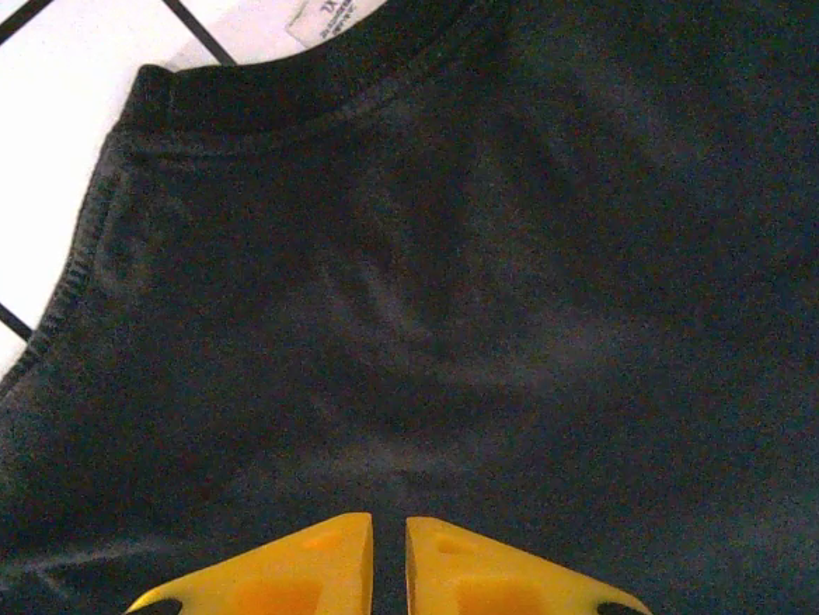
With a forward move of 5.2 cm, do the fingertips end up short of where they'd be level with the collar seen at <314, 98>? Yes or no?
Yes.
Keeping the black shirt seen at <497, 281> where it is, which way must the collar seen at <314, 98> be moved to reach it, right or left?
Right.
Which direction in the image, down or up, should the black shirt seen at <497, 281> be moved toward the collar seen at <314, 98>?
Up.
